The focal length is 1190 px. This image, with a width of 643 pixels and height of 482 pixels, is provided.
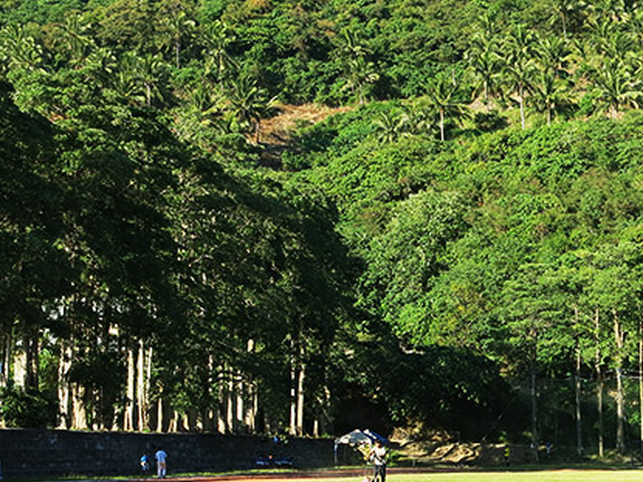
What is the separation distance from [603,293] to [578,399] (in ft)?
17.1

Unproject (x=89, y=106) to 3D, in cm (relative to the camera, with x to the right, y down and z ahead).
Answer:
(-717, -415, 3773)

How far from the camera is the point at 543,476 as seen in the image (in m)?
35.2

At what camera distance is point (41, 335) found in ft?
126

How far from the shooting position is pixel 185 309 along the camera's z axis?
3940cm

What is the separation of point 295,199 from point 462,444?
1418cm

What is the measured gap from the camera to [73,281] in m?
35.1

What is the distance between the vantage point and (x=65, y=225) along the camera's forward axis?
119ft

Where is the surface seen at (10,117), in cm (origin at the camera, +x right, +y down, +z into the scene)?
(-867, -343, 3415)

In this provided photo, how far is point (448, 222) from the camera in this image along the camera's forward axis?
73.8 meters

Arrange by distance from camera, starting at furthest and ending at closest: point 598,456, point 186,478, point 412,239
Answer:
point 412,239, point 598,456, point 186,478

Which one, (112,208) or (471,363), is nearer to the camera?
(112,208)

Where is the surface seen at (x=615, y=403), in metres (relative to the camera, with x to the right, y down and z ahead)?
(14.66, 8.09, 58.29)

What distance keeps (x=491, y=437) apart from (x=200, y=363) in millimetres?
23642

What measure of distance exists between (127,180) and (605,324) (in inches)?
1163

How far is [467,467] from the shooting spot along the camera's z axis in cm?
4818

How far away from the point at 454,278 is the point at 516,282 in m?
6.58

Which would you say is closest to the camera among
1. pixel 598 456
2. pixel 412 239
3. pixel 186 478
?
pixel 186 478

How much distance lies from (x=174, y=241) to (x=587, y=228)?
124 feet

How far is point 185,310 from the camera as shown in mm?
39395

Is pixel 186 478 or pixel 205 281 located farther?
pixel 205 281

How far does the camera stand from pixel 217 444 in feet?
128
